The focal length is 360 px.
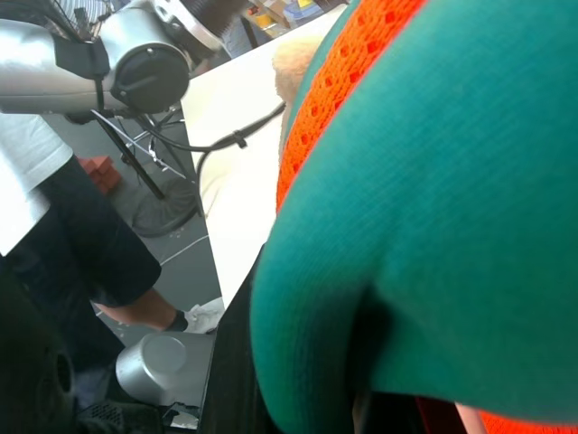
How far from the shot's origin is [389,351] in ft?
0.194

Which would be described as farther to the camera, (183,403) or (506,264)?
(183,403)

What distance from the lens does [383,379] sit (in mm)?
60

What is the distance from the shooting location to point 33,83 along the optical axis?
27.0cm

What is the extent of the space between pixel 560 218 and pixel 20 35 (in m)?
0.347

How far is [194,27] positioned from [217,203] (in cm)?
16.8

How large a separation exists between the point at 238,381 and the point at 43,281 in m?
0.603

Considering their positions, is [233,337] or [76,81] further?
[76,81]

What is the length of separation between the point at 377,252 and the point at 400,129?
0.060ft

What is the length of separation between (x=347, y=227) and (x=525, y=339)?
0.032 m

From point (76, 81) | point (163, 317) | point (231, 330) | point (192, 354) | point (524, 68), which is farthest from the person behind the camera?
point (163, 317)

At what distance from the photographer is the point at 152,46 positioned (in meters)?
0.277

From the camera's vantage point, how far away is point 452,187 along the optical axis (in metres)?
0.051

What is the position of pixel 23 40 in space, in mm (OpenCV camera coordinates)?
(-195, -132, 263)

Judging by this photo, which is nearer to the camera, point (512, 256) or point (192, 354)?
point (512, 256)

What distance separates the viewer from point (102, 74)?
279 mm

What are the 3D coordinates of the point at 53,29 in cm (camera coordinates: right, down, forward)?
(-18.2, -14.8, 27.8)

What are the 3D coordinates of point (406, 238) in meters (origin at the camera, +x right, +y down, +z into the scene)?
(0.019, 0.003, 0.054)

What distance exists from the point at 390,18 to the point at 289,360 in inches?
2.57

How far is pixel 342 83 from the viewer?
67 millimetres

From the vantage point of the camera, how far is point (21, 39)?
0.263 meters

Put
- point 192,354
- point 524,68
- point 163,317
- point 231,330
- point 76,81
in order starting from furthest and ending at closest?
point 163,317
point 192,354
point 76,81
point 231,330
point 524,68

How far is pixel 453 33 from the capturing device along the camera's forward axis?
0.048m
